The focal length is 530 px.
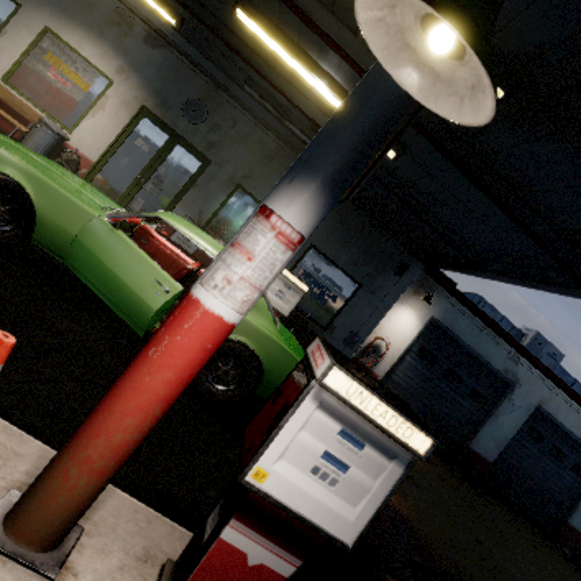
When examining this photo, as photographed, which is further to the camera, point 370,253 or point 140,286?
point 370,253

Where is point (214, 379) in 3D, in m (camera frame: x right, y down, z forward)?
(-0.88, 1.12, 6.69)

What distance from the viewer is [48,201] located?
20.6 feet

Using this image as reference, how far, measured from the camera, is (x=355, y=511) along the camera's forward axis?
2.53 metres

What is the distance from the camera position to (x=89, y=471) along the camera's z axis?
2.52 metres

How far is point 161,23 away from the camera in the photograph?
41.9 feet

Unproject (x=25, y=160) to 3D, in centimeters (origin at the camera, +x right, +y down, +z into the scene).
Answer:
(-285, -143, 645)

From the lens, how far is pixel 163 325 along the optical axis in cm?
254

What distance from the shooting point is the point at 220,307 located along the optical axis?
2459mm

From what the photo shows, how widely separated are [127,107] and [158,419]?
12.0 m

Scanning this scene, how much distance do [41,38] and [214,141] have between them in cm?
416

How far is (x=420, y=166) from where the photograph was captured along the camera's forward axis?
7.95 metres

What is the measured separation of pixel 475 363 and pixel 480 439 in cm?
238

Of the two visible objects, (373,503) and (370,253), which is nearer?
(373,503)

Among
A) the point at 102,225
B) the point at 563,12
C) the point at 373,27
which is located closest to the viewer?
the point at 373,27

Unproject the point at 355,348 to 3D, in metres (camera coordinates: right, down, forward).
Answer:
(1.82, 1.59, 13.97)

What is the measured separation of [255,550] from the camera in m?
2.59

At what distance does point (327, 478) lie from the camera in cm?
252

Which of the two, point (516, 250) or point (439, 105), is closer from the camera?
point (439, 105)

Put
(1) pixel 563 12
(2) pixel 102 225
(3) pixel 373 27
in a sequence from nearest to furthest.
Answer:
(3) pixel 373 27, (1) pixel 563 12, (2) pixel 102 225

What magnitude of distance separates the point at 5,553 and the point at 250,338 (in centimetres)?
418

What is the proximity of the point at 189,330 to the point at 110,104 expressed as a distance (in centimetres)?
1206

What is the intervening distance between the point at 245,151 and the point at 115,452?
37.9 ft
